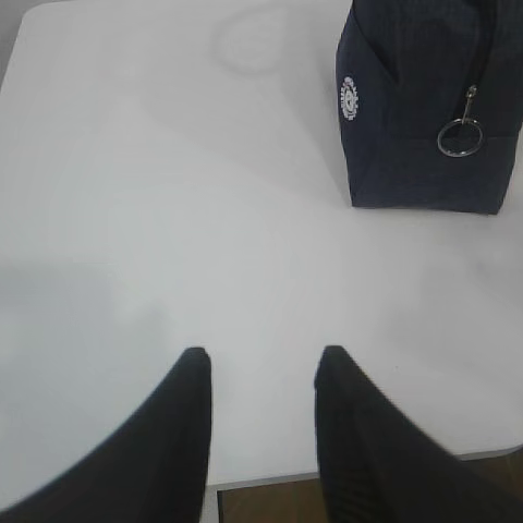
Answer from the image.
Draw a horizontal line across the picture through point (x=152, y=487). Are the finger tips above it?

Yes.

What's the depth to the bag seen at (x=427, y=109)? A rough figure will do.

370 millimeters.

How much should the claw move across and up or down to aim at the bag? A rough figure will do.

Right 115 millimeters, then up 29 millimeters.

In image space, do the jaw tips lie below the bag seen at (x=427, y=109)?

Yes.

